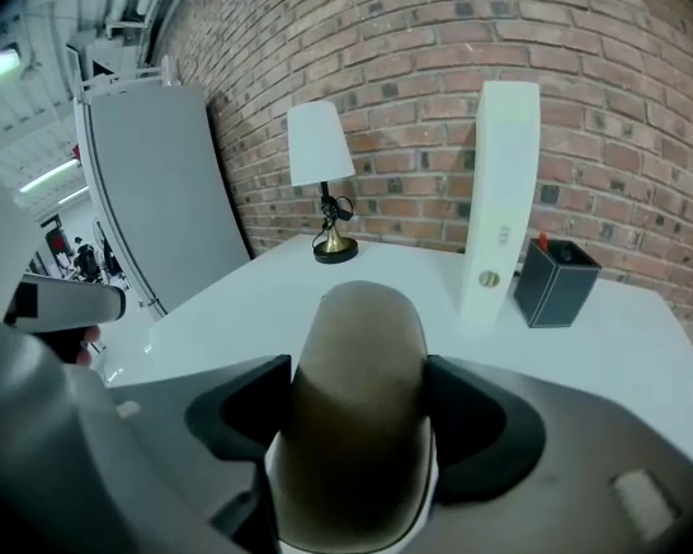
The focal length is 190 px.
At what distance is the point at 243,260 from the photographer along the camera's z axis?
96.9 centimetres

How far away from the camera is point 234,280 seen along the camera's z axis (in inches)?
20.41

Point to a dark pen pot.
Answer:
[556, 280]

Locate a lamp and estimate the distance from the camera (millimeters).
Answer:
(319,179), 378 millimeters

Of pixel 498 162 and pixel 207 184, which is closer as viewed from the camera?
pixel 498 162

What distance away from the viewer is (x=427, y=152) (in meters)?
0.376

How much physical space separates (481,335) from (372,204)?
43.5 cm

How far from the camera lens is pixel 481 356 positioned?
227mm

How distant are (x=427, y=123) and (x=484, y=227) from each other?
0.323 metres

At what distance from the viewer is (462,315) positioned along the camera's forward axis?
0.285 metres

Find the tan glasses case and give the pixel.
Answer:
(358, 420)

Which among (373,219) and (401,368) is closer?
(401,368)

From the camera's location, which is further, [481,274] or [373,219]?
[373,219]

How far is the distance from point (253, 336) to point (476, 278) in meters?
0.383

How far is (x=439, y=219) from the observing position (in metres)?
0.452

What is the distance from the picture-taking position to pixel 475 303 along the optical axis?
0.257m

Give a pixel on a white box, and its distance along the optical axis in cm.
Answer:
(500, 204), 17.2 cm

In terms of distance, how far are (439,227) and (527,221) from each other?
0.312 m

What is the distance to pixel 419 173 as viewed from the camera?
0.414 meters

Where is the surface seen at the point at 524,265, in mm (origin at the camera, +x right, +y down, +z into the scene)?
(308, -14, 256)

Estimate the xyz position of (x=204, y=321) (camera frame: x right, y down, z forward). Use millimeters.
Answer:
(-322, 105, 383)
